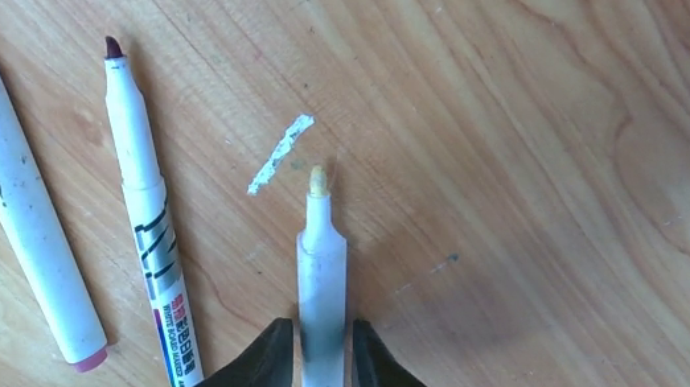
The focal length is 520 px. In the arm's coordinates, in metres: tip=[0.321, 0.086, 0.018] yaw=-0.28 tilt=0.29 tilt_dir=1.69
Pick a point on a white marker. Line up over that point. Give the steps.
White marker: at (146, 200)
Where the gripper would land: (321, 333)
Error right in the picture ≈ -0.041 m
Error up in the picture ≈ 0.043 m
Picture right, in the arm's axes = (cos(yaw), sin(yaw)) = (cos(-0.28), sin(-0.28)) = (0.961, -0.276)
Picture up, in the arm's axes = (-sin(yaw), cos(yaw)) = (0.276, 0.961)
Move = error right * picture right + error up * picture up = -0.041 * (0.961, -0.276) + 0.043 * (0.276, 0.961) = (-0.028, 0.053) m
New position = tip + move = (0.321, 0.086) + (-0.028, 0.053) = (0.293, 0.139) m
Distance to move = sqrt((-0.028)^2 + 0.053^2) = 0.060 m
Lined up to begin with (within 0.02 m)? 0.060 >= 0.02, so no
